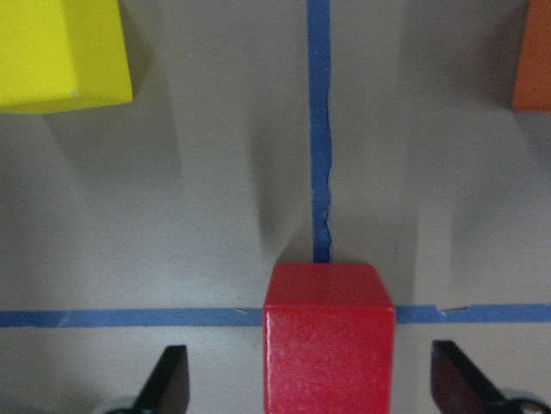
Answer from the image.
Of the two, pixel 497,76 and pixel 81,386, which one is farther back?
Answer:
Pixel 81,386.
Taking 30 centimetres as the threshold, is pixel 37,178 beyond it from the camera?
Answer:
No.
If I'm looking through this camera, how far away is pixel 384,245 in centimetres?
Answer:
19.2 centimetres.
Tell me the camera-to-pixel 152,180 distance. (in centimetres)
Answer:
19.3 centimetres.
